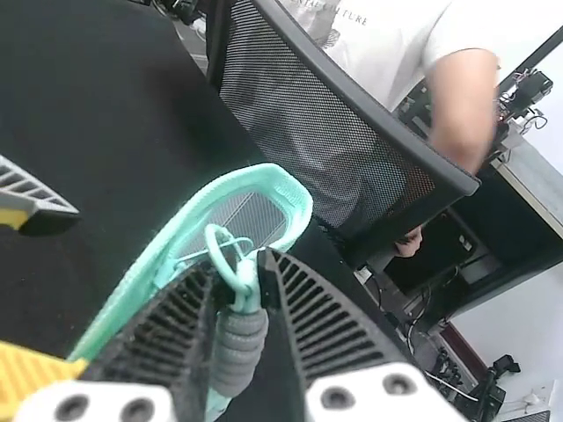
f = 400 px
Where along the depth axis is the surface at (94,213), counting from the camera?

15 in

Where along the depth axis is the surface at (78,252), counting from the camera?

13 in

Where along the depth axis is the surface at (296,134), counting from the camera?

24 in

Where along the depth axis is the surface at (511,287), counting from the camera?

62 in

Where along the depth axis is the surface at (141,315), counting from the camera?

4 in

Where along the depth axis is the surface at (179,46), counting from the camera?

25 in

